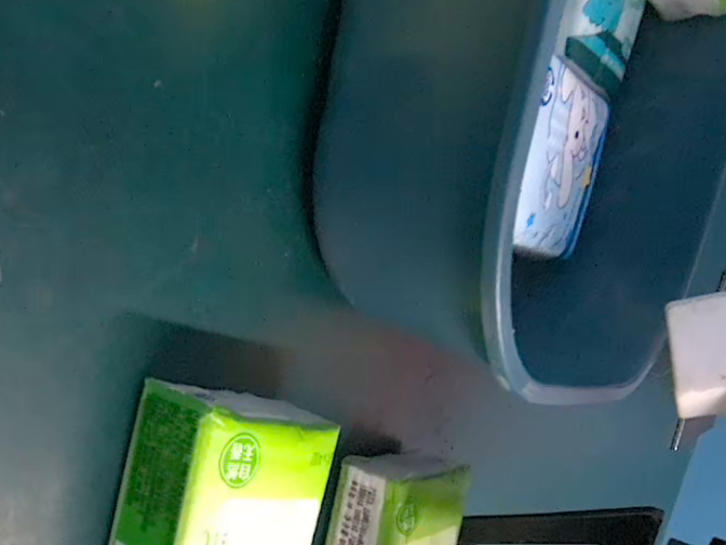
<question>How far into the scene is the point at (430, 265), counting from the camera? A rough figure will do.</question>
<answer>17 cm</answer>
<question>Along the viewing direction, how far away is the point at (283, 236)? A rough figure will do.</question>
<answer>20 cm</answer>
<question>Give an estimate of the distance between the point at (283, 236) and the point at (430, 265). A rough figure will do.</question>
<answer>4 cm</answer>
